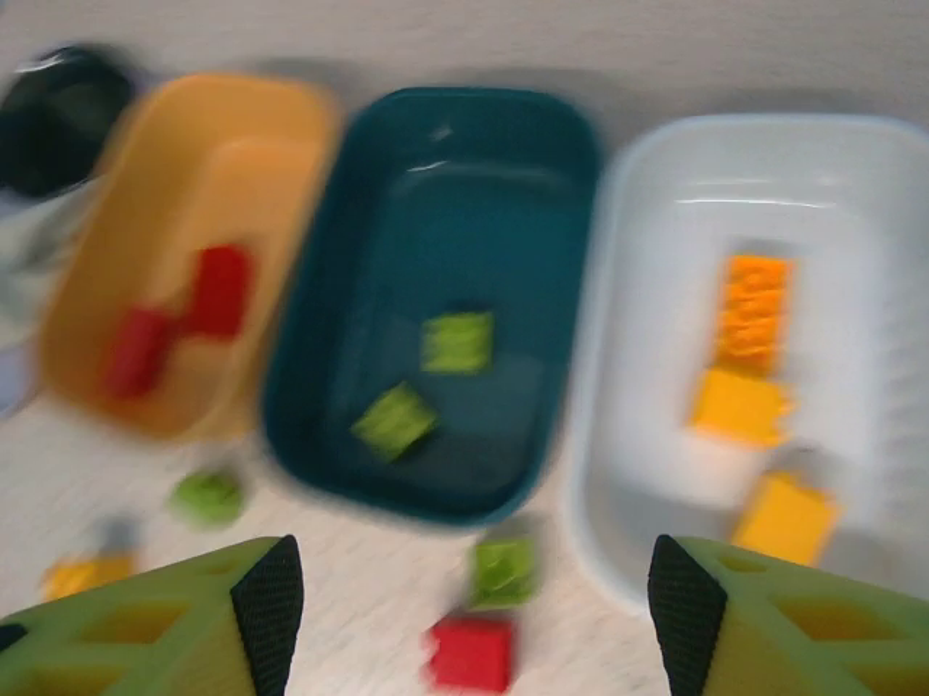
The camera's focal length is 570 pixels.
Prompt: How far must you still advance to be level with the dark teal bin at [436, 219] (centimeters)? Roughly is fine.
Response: roughly 32 cm

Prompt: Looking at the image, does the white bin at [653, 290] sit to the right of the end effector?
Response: yes

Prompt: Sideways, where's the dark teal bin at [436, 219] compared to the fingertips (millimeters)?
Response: left 23 mm

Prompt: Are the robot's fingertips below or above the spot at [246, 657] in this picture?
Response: above

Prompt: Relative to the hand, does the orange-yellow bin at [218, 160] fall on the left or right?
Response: left

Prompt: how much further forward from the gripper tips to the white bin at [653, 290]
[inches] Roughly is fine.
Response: roughly 10 in

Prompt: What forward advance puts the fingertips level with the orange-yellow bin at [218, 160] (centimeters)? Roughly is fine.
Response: roughly 39 cm

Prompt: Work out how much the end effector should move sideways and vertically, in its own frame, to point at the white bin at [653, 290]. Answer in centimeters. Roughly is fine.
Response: right 11 cm, then down 4 cm

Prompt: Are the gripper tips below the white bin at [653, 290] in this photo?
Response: yes

